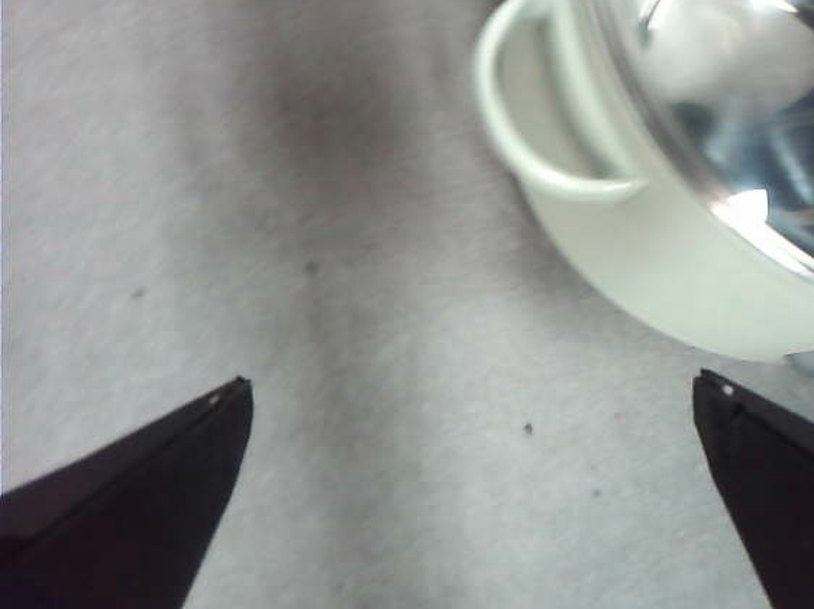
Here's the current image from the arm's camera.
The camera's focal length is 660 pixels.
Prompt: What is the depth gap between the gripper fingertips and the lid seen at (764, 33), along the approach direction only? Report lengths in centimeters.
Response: About 24.8 centimetres.

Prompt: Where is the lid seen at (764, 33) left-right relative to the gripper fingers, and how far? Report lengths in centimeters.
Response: 15.0 centimetres right, more or less.

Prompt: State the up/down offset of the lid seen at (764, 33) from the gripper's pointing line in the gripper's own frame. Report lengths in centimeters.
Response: Offset is 6.3 centimetres up.

